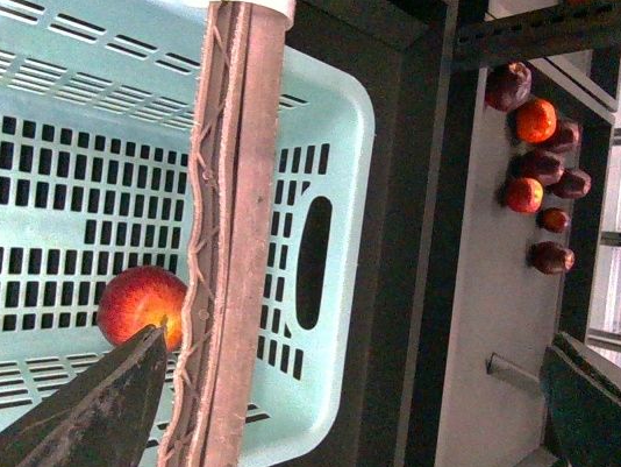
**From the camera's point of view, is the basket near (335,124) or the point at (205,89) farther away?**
basket near (335,124)

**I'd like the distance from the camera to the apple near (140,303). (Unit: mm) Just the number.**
370

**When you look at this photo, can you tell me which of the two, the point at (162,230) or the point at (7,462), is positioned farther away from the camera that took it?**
point at (162,230)

